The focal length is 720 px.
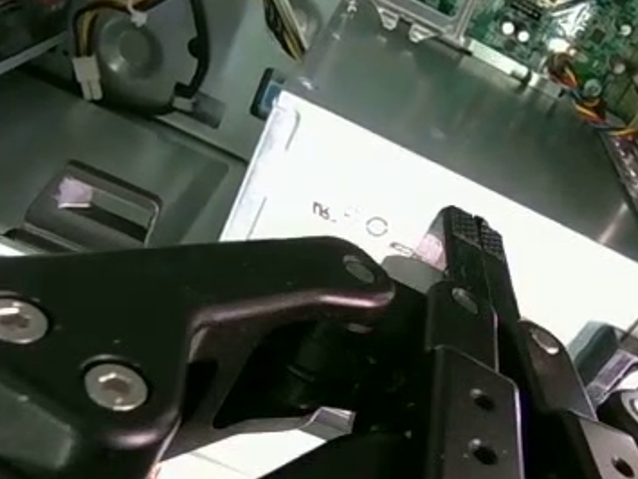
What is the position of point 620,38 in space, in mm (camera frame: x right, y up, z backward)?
(133, 89, -307)

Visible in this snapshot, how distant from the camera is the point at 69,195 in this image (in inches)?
9.07

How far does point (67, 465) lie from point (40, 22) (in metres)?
0.291

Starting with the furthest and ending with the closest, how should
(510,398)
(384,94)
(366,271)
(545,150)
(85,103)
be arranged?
(85,103), (545,150), (384,94), (366,271), (510,398)

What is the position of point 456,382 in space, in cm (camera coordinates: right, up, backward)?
(1.8, -1.9, -9.2)

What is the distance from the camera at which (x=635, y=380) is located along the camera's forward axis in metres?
0.210

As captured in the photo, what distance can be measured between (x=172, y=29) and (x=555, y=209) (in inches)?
8.50

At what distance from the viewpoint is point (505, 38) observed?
31.5cm

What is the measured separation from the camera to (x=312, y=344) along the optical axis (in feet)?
0.355

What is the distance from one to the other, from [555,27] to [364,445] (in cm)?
27.0

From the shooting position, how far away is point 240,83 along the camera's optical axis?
0.359 metres

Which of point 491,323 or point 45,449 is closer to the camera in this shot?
point 45,449

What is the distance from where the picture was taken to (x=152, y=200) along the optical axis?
0.226 metres

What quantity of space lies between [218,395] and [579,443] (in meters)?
0.050

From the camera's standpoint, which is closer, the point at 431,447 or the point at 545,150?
the point at 431,447

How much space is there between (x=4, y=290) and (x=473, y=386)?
57 millimetres

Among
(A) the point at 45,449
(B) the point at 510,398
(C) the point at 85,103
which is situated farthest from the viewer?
(C) the point at 85,103

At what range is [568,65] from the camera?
0.316 metres

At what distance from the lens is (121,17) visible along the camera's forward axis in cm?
35.4

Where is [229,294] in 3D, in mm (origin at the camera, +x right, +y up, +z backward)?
(-11, -7, -95)

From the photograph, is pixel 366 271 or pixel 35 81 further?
pixel 35 81

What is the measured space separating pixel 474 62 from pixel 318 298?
242 millimetres

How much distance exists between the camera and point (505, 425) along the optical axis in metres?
0.087
